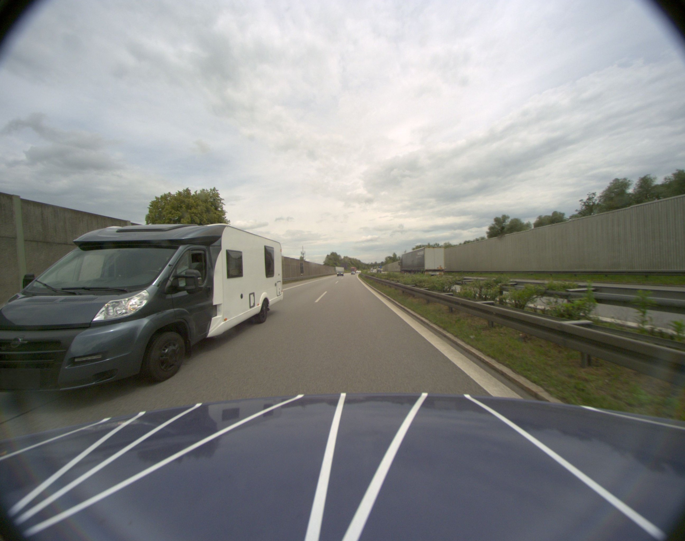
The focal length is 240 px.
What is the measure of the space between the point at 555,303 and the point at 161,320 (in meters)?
6.79

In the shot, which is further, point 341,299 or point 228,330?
point 341,299

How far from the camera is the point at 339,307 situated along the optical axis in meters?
10.8

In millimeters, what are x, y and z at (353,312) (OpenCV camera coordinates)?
(403, 1536, 9526)

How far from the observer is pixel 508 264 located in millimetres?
26181

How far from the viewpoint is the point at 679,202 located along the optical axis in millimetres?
12486

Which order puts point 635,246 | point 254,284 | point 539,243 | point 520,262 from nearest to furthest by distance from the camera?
1. point 254,284
2. point 635,246
3. point 539,243
4. point 520,262

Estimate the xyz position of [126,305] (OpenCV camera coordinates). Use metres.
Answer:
(-3.05, 0.45, 3.37)

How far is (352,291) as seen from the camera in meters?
18.6

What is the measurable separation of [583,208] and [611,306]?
254 ft

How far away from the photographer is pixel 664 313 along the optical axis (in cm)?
318

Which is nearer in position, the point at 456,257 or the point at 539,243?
the point at 539,243

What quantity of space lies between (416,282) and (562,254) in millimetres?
16256

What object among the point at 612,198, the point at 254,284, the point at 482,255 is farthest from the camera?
the point at 612,198

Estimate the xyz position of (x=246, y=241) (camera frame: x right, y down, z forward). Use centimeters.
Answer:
(-246, -80, 612)

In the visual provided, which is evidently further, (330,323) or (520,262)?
(520,262)

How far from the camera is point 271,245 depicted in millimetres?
8086

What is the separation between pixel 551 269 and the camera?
20710 mm

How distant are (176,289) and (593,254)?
24.3 meters

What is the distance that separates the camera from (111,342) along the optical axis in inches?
115

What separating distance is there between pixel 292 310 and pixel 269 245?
346cm

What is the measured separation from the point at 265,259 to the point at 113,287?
11.5 feet

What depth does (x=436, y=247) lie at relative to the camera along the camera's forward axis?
28.8 meters
